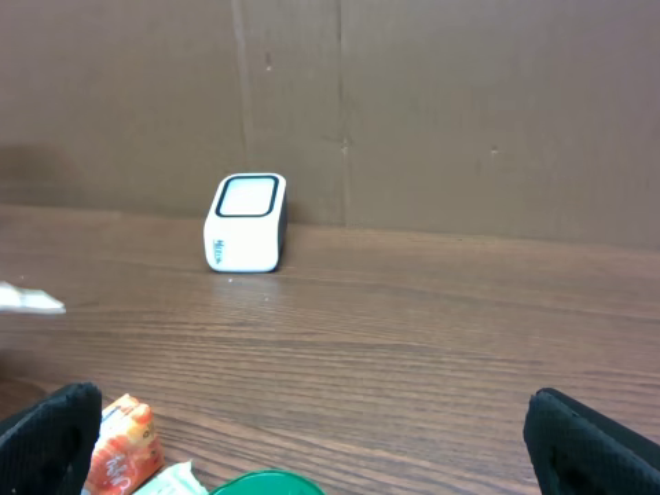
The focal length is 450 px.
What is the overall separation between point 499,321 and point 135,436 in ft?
1.08

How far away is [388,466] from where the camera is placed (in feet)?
0.96

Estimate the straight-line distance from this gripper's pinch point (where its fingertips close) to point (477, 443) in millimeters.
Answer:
257

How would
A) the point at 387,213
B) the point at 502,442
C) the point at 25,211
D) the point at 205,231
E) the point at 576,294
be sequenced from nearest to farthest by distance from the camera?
the point at 502,442, the point at 576,294, the point at 205,231, the point at 387,213, the point at 25,211

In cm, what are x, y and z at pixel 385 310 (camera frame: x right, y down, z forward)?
(5.6, 6.3, 45.4)

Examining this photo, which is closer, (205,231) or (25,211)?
(205,231)

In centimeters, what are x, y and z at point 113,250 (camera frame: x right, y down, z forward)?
(-30.0, 0.5, 60.6)

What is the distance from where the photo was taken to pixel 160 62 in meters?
0.63

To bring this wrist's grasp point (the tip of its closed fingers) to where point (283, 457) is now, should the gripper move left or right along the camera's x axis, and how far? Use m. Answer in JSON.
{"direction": "left", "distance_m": 0.028}

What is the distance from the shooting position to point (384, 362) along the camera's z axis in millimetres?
383

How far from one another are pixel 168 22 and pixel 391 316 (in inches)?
19.55

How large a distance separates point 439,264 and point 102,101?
22.25 inches

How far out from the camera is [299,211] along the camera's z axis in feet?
2.18

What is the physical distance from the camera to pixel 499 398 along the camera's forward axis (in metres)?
0.34

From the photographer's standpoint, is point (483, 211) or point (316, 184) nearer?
point (483, 211)

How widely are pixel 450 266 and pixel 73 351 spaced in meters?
0.41

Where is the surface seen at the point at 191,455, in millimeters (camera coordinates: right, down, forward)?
(-95, 144, 303)

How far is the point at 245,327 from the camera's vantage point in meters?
0.43

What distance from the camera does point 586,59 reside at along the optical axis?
491 millimetres

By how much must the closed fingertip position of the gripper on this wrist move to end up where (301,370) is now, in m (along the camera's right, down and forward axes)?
(-0.021, 0.070, 0.283)

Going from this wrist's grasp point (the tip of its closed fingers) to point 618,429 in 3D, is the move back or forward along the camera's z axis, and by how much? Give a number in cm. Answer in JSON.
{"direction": "back", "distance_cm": 2.1}

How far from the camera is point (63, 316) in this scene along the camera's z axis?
464mm

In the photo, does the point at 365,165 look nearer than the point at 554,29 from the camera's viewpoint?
No

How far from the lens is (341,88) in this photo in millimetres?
574

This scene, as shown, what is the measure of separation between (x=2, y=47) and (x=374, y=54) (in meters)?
0.61

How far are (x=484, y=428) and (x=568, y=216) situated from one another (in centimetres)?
35.1

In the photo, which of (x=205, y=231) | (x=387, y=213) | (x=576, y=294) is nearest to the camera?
(x=576, y=294)
